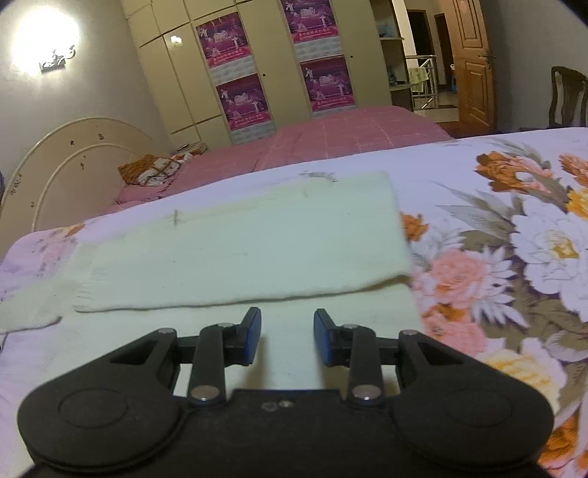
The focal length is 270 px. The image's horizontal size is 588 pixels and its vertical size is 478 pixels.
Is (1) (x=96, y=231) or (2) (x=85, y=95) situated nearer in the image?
(1) (x=96, y=231)

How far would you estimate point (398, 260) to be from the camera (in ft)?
0.68

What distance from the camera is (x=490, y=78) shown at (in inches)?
66.52

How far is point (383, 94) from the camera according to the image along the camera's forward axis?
82.57 inches

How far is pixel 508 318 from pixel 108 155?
201.3 centimetres

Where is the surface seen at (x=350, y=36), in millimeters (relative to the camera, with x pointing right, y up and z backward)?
(522, 1850, -1769)

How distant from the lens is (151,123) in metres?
2.02

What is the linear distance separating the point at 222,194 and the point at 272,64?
7.142ft

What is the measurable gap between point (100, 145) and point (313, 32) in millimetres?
1882

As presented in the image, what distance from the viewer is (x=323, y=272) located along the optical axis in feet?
0.72

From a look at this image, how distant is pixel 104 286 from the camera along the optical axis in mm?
286

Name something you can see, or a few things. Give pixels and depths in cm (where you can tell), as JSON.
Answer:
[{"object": "cream headboard", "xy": [74, 154], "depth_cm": 115.9}, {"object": "patterned pillow", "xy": [151, 169], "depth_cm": 167.5}, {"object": "floral bedsheet", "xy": [515, 235], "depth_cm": 18.3}, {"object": "pink cover", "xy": [349, 136], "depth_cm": 130.2}, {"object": "chair", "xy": [566, 96]}, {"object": "pale green cloth", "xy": [250, 250], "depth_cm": 27.0}]

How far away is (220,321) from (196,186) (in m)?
1.35

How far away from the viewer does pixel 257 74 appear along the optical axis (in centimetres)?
199.5

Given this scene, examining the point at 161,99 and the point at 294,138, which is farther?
the point at 161,99

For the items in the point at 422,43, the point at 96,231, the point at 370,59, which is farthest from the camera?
the point at 422,43

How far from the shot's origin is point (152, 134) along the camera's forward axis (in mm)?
2025

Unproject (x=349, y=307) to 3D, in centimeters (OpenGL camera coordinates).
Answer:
(4.3, -3.8, -18.8)
